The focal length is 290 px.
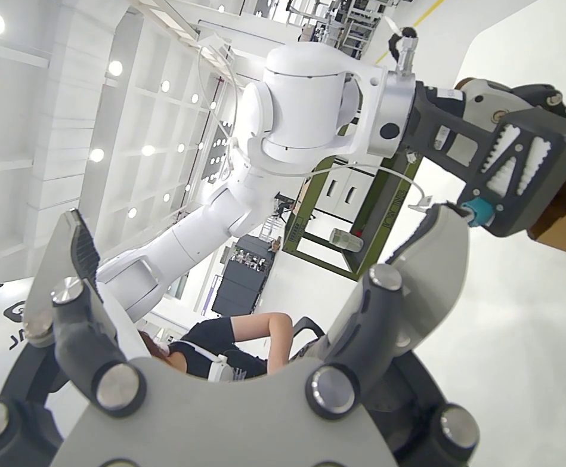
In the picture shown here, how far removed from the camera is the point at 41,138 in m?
3.30

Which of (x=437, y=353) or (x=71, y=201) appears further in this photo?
(x=71, y=201)

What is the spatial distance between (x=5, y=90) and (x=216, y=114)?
4.48 meters

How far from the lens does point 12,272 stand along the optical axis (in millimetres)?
3663

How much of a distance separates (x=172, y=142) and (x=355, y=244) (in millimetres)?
5628

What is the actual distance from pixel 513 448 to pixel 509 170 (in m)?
0.30

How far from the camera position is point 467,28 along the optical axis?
1934 millimetres

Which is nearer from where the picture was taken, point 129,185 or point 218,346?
point 218,346

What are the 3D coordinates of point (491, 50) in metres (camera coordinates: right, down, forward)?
(0.383, -0.330, 0.513)

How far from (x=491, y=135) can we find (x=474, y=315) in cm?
33.4

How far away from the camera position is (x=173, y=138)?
583.2 centimetres

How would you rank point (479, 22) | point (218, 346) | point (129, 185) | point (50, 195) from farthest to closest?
1. point (129, 185)
2. point (50, 195)
3. point (479, 22)
4. point (218, 346)

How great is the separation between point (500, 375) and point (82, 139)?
4927mm

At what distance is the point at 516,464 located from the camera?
30.1 cm

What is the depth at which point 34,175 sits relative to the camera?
345.2 centimetres

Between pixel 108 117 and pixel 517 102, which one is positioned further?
pixel 108 117

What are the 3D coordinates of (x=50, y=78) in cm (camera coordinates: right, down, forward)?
(-309.6, -203.0, 306.3)

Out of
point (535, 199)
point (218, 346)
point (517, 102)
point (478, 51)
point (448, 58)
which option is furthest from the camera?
point (448, 58)

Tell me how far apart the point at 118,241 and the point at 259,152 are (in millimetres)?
6217

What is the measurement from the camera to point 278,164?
0.31 metres

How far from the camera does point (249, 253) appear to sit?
213.07 inches

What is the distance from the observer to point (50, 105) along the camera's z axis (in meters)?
3.16

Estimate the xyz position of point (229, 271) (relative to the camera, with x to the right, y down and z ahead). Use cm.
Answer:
(-106.7, 74.0, 550.6)
